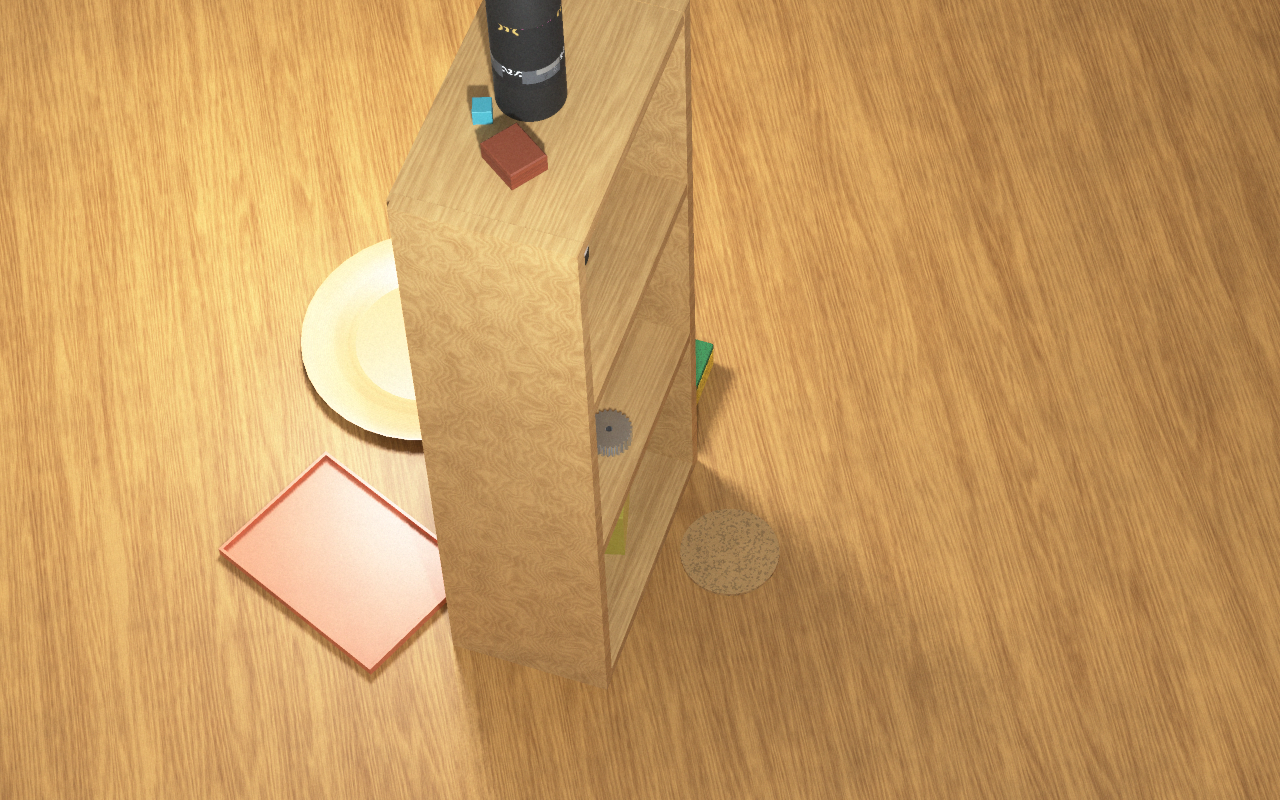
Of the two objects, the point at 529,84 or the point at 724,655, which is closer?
the point at 529,84

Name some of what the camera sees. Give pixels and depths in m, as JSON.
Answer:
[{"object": "gear", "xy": [613, 433], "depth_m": 2.892}, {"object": "coaster", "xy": [729, 552], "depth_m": 3.120}]

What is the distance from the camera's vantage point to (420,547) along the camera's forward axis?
3.13m

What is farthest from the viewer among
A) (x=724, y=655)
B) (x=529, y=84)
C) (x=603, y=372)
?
(x=724, y=655)

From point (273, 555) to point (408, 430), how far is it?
19.4 centimetres

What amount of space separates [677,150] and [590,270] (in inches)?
5.23

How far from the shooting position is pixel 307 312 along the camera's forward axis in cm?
328.4

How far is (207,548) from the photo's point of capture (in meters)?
3.14

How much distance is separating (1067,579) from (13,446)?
109.5 cm

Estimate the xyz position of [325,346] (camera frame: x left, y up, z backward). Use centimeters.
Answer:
(33.2, 5.6, -326.3)

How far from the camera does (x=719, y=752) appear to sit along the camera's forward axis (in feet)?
9.84

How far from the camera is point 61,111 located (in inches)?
136.44

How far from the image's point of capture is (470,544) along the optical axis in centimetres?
289.0

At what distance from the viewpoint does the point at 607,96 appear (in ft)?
8.32

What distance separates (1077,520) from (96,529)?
3.279 ft

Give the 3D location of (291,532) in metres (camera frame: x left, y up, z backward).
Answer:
(0.355, -0.135, -3.147)

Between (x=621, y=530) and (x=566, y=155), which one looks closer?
(x=566, y=155)

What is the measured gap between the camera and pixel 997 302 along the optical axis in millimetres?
3288
